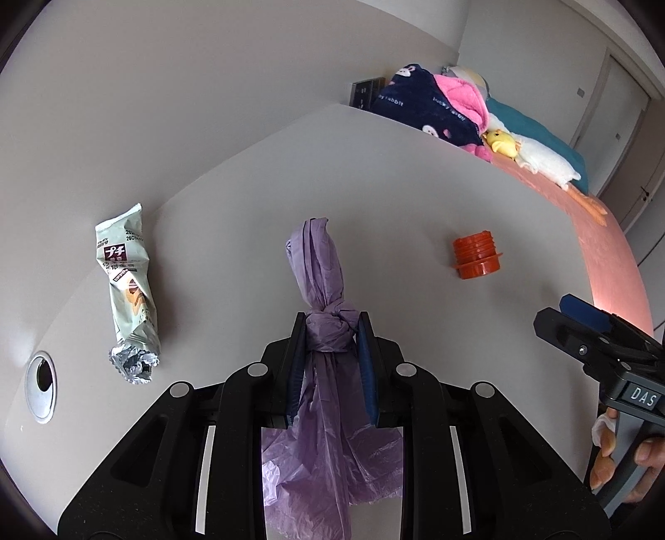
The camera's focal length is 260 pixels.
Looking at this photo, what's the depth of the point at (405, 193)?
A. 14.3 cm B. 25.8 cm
B
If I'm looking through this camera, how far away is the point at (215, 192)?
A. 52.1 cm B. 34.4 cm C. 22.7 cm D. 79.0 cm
C
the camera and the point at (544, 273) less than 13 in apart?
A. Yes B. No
A
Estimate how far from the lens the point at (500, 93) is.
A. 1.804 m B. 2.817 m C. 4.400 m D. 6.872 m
A
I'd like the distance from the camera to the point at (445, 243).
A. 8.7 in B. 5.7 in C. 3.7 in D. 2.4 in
A
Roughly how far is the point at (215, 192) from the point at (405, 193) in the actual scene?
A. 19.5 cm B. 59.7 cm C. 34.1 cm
A
